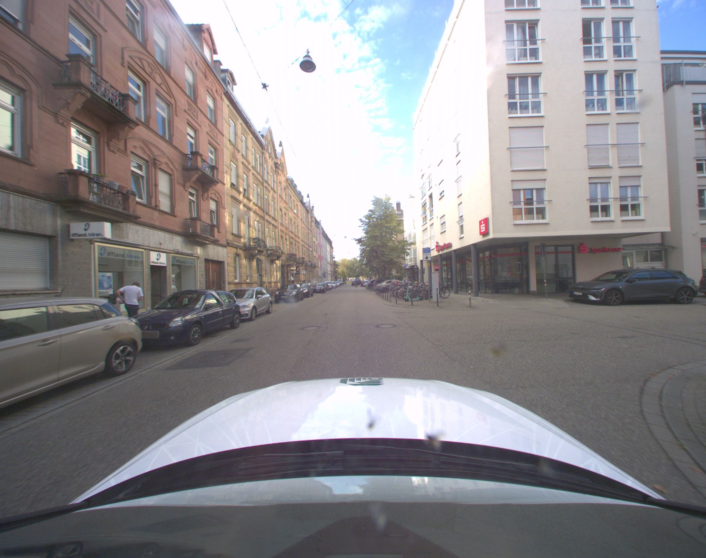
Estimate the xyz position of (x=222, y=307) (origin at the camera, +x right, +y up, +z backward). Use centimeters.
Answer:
(-435, -96, -850)

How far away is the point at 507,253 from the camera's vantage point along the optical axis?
16660 mm

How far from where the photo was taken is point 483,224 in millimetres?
14218

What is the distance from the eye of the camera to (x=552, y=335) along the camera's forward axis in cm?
632

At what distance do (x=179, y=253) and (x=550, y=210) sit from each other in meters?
19.2

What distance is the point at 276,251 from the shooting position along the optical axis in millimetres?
28750

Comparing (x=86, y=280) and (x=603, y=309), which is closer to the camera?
(x=86, y=280)

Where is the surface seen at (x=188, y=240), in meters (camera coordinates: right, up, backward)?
(-9.25, 1.97, -14.37)

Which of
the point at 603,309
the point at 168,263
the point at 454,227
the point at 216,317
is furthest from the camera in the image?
the point at 454,227

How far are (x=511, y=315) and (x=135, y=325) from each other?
10781mm

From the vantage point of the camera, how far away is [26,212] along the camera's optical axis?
7.30 metres

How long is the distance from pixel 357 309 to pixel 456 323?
6110 mm

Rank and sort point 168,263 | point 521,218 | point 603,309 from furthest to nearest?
point 521,218
point 168,263
point 603,309

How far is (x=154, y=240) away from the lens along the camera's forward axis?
39.2 ft

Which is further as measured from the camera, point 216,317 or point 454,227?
point 454,227

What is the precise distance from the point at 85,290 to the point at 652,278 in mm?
22497

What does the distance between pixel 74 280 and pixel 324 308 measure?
979 cm

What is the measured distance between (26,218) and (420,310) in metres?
13.3

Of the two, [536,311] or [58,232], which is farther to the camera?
[536,311]

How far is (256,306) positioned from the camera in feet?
38.4

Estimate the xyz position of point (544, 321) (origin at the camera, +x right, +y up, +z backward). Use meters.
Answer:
(5.70, -1.32, -8.05)

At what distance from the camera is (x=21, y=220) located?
7.16 meters

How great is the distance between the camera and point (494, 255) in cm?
1722
